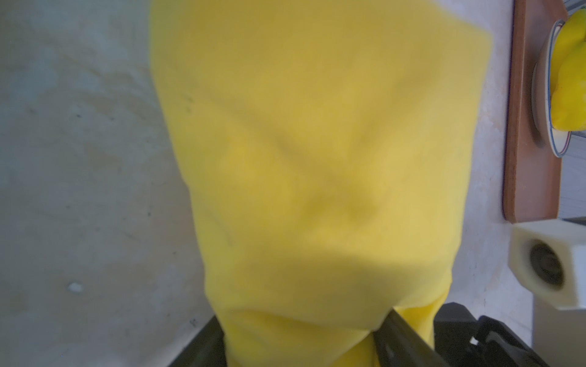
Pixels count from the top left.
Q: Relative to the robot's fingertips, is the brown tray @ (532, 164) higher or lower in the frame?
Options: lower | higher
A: higher
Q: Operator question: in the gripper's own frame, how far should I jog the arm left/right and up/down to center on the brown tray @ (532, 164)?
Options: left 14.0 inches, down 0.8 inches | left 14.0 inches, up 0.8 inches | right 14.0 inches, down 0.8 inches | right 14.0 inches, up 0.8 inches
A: right 14.0 inches, down 0.8 inches
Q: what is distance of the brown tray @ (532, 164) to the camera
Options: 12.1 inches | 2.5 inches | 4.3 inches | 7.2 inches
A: 12.1 inches
